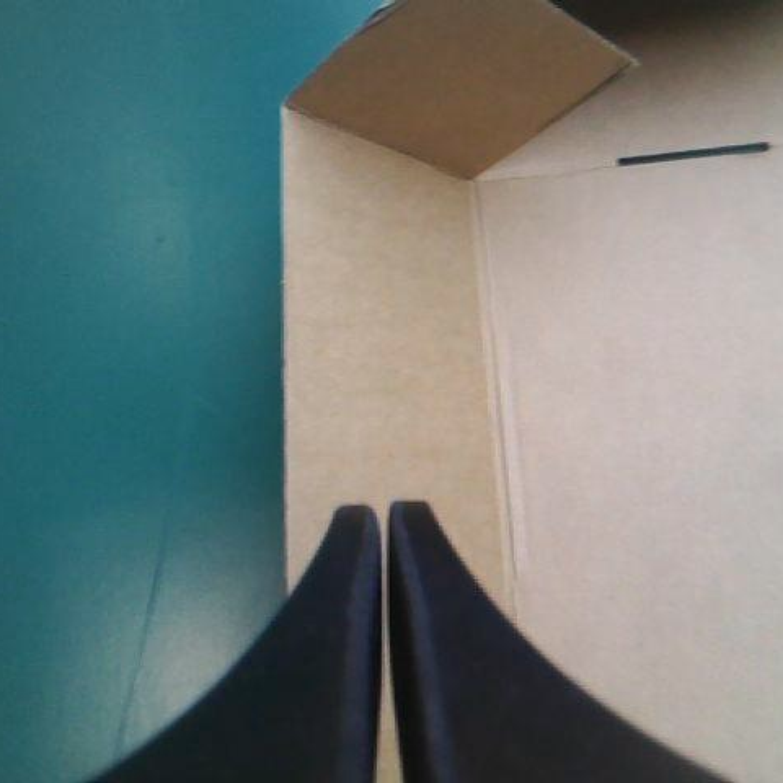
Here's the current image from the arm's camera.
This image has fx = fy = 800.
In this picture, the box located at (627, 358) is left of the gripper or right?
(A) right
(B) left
A
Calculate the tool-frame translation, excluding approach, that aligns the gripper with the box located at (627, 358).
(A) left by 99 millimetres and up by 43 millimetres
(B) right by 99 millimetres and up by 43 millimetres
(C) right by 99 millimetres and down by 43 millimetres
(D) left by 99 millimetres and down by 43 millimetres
C
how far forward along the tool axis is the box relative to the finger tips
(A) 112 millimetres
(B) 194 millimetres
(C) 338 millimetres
B
